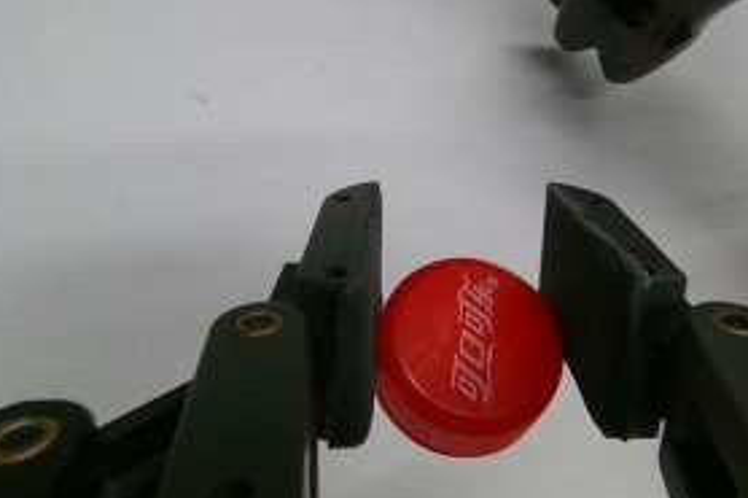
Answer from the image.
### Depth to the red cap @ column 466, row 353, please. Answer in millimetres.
Approximately 88 mm

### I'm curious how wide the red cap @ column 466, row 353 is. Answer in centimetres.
Approximately 2.9 cm

